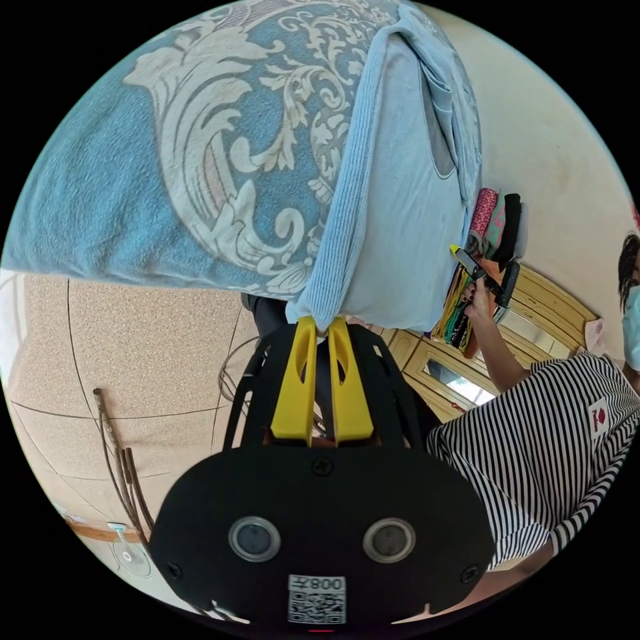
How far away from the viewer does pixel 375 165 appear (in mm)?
119

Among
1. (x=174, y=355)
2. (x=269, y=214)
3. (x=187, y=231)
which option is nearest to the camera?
(x=187, y=231)

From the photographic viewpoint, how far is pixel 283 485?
0.136 feet

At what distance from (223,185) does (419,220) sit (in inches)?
10.14

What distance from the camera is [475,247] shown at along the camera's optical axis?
85.6 centimetres

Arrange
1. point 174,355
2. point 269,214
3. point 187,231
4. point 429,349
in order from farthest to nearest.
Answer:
point 429,349, point 174,355, point 269,214, point 187,231

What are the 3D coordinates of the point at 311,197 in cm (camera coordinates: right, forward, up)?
(-0.6, 9.7, 7.6)

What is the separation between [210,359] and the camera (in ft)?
2.535

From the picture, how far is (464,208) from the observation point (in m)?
0.450

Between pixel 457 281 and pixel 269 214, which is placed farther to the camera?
pixel 457 281

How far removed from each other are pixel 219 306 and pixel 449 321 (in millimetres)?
1005

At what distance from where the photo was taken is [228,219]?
73mm

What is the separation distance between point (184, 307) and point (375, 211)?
0.707 m

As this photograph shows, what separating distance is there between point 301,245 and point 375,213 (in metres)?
0.088

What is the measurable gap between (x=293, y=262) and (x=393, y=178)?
13.8cm

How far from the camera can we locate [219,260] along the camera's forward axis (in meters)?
0.090

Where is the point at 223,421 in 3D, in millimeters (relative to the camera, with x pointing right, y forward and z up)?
(-651, 1037, -645)

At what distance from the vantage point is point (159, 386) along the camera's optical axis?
0.615m

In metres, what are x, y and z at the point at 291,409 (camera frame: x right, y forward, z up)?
(-0.012, 0.069, -0.034)

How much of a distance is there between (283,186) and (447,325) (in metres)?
0.898

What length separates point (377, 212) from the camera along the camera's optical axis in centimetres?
14.9

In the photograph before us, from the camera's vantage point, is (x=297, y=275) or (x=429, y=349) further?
(x=429, y=349)

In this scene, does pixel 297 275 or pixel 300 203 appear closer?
pixel 300 203
